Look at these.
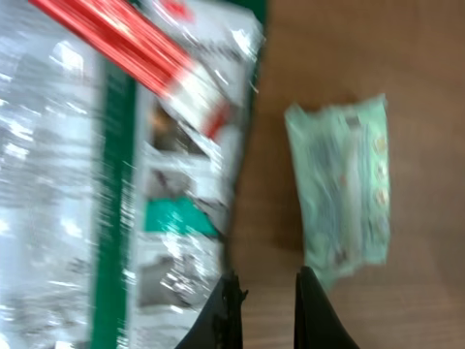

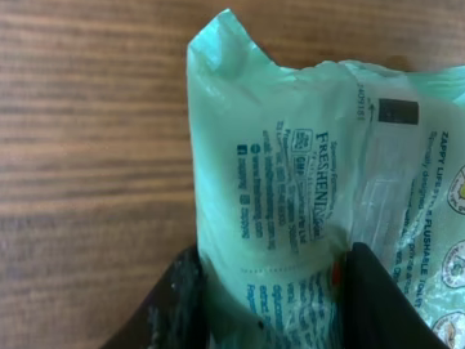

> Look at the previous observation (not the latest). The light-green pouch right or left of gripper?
Right.
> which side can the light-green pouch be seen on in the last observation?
Right.
